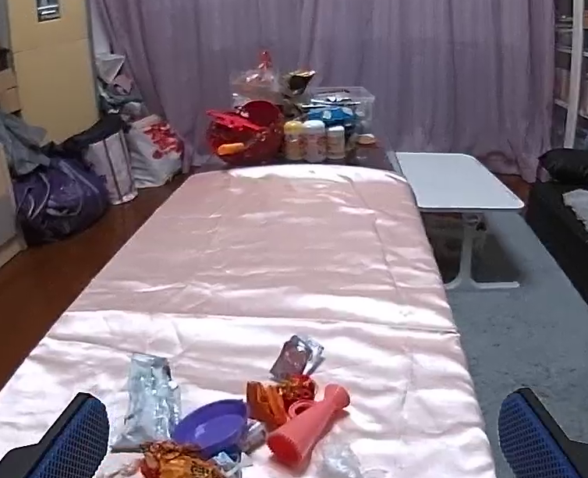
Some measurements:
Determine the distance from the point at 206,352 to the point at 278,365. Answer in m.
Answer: The point at 278,365 lies at a distance from the point at 206,352 of about 0.102m.
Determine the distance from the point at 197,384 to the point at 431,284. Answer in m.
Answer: The point at 431,284 lies at a distance from the point at 197,384 of about 0.354m.
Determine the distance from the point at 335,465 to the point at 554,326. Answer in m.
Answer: The point at 554,326 lies at a distance from the point at 335,465 of about 1.060m.
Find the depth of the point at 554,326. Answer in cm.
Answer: From the viewpoint of this photo, the point at 554,326 is 116.1cm away.
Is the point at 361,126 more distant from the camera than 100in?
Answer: No
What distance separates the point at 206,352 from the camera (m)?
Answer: Looking through the camera, the point at 206,352 is about 0.542m away.
